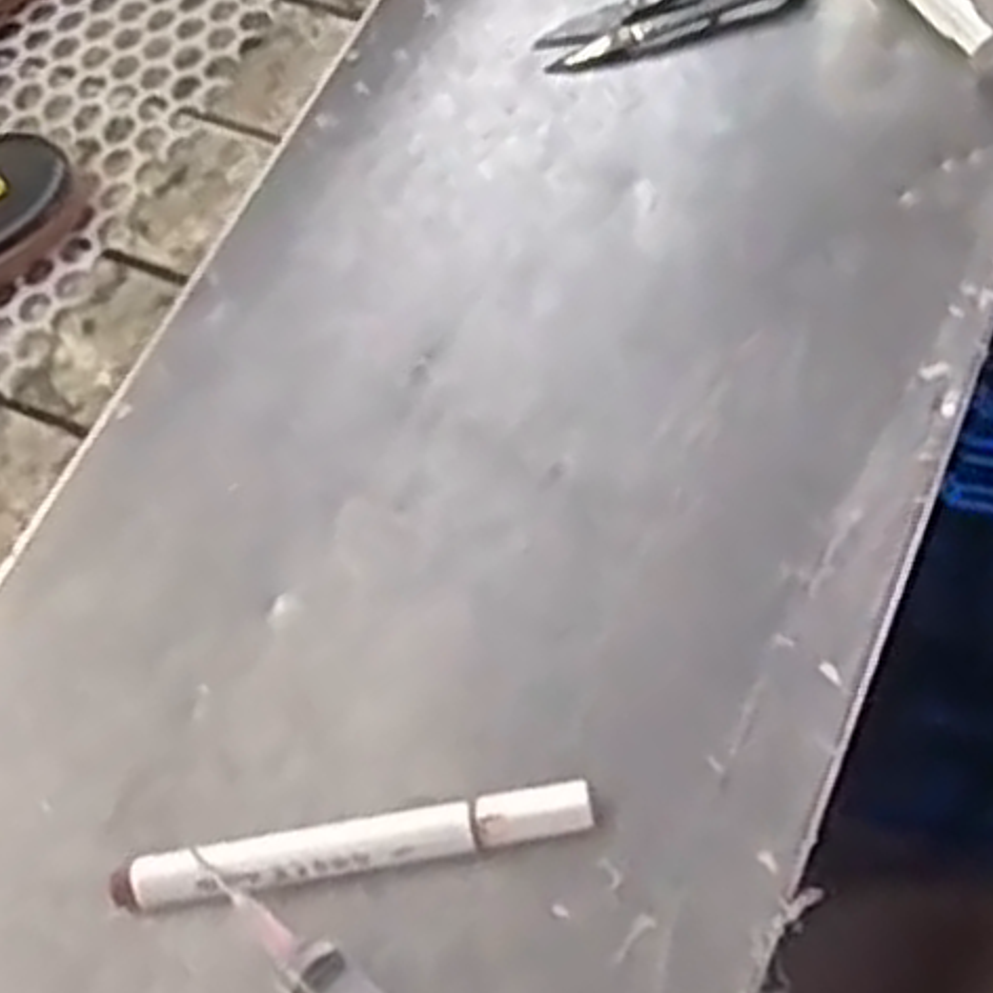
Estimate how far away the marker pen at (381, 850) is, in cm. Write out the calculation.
Edges: (111, 890), (596, 806)
Actual span across the line of sight ≈ 12.9 cm
Span in pixels = √((596 − 111)² + (890 − 806)²) = 492 px
Focal length ≈ 1540 px
Depth = focal length × actual span / span in pixels = 1540 × 12.9 / 492 = 40.4 cm
